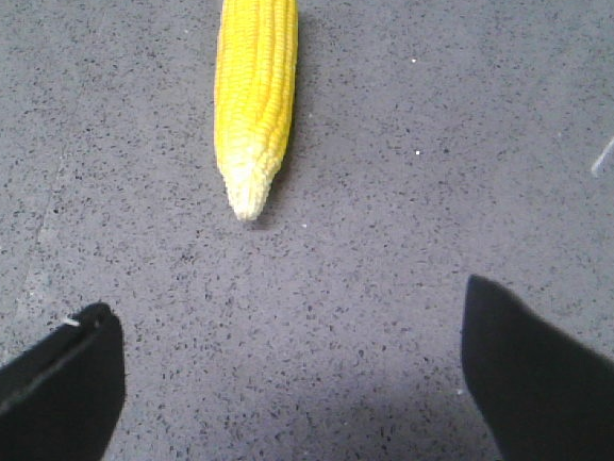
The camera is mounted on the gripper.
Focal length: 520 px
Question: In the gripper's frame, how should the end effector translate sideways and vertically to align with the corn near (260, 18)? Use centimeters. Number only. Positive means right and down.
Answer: [-2.1, -5.8]

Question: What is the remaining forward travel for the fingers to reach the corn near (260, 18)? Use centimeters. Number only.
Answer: 24.6

